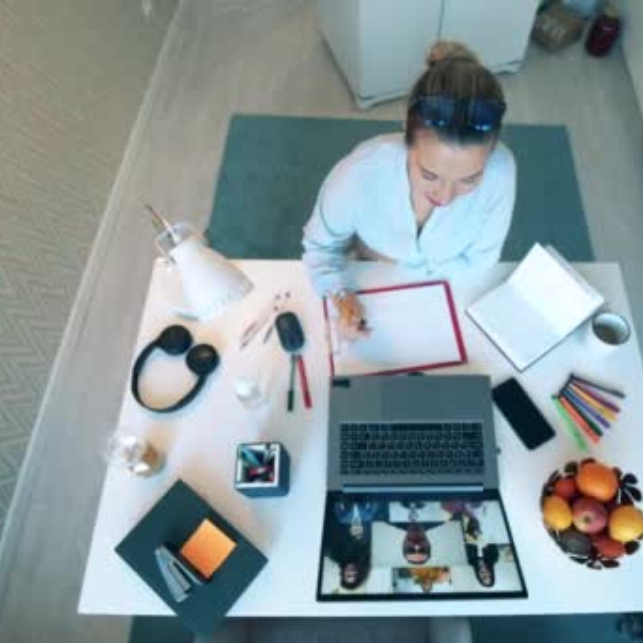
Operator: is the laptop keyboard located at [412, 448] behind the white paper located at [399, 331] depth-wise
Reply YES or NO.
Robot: NO
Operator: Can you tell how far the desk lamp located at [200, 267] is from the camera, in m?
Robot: 1.10
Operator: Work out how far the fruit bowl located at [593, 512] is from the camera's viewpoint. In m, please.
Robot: 1.21
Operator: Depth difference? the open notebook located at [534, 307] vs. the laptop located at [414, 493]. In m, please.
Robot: 0.24
